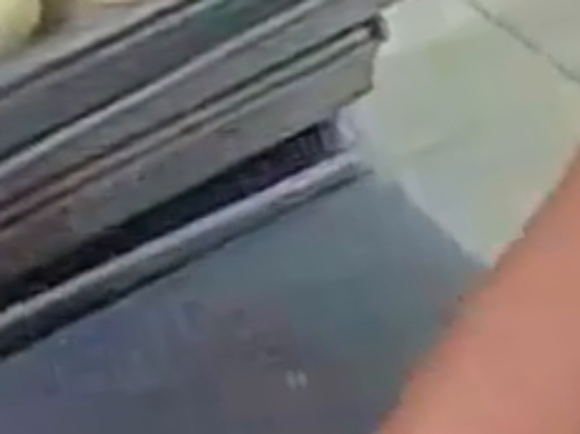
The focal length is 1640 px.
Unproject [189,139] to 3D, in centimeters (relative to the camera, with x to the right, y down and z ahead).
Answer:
(-3.7, -2.8, 59.9)

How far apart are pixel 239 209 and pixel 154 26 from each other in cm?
7.8

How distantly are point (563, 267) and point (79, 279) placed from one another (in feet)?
0.83

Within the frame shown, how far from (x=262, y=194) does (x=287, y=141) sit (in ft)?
0.08

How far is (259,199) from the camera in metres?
0.61

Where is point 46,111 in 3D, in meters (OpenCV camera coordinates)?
(-0.085, -0.037, 0.573)

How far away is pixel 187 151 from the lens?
1.969ft

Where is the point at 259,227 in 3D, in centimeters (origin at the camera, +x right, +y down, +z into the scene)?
(-1.1, 0.4, 61.3)

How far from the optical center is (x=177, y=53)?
58.5cm

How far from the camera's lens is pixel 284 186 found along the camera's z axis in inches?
24.26

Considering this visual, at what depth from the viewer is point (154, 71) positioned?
0.58 m

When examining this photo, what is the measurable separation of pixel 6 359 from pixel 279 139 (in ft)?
0.43

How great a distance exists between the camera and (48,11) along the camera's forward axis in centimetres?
61.7

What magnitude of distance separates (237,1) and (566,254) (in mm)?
242

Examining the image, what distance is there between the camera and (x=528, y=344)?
0.39m

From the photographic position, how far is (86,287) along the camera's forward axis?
1.934ft

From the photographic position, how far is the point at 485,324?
15.66 inches

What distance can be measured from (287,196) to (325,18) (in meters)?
0.07
